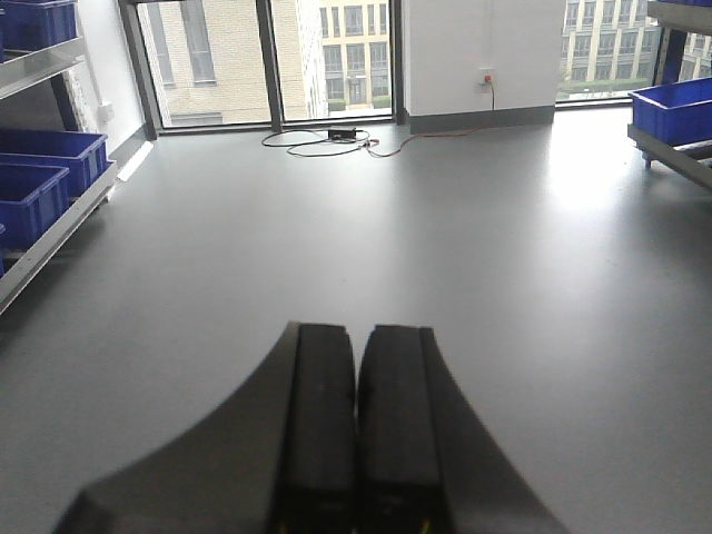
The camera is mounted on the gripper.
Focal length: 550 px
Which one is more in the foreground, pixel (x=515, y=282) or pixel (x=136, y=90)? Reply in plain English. When pixel (x=515, y=282) and pixel (x=136, y=90) are compared by distance to the camera, the closer is pixel (x=515, y=282).
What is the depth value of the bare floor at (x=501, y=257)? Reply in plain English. Measured from the camera, the bare floor at (x=501, y=257) is 1.9 m away.
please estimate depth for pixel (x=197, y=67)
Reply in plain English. Pixel (x=197, y=67) has a depth from the camera of 3.5 m.
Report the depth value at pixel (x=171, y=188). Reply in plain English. The z-distance from the camera to pixel (x=171, y=188) is 2.8 m.
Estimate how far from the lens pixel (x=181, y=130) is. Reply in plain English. The range from the camera to pixel (x=181, y=130) is 3.6 m.
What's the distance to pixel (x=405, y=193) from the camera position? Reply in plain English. The estimated depth of pixel (x=405, y=193) from the camera is 2.5 m.
